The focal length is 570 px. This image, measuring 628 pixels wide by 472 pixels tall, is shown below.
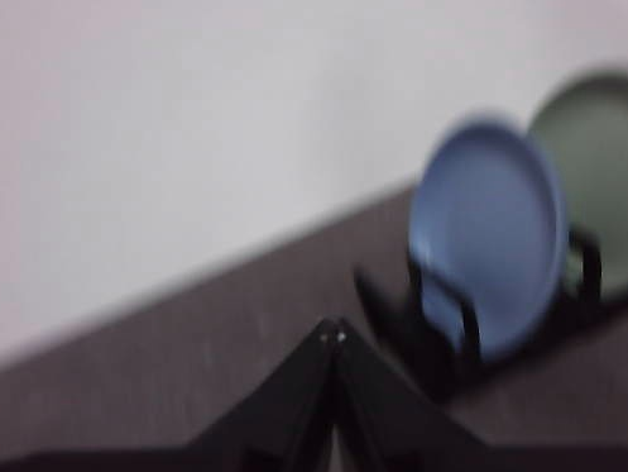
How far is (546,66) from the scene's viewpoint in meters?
0.85

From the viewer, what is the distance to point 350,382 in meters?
0.10

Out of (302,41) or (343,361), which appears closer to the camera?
(343,361)

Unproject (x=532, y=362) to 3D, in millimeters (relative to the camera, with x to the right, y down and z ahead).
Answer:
(173, 100, 452)

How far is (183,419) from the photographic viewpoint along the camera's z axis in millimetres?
553

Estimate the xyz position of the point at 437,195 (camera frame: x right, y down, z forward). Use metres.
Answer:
(0.114, -0.037, 0.522)

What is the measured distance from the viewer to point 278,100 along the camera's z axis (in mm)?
757

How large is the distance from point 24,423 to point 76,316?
0.574 ft

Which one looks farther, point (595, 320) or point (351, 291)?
point (351, 291)

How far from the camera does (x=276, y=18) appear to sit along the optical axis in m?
0.73

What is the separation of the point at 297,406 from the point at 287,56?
0.70 metres

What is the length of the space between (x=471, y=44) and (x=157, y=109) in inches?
17.42

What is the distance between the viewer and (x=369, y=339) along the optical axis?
0.56 meters

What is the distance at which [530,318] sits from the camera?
409mm

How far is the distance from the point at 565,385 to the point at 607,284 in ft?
0.32

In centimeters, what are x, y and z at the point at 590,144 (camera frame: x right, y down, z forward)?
(24.4, -8.0, 49.9)

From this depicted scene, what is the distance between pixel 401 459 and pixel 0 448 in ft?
2.15

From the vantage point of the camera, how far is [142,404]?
0.60 metres

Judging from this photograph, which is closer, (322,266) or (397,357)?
(397,357)

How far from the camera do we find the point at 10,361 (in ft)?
2.49

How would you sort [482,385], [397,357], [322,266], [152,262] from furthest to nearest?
[152,262] > [322,266] > [397,357] > [482,385]

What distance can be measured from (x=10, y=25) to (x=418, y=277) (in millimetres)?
547

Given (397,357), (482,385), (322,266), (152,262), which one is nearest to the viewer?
(482,385)
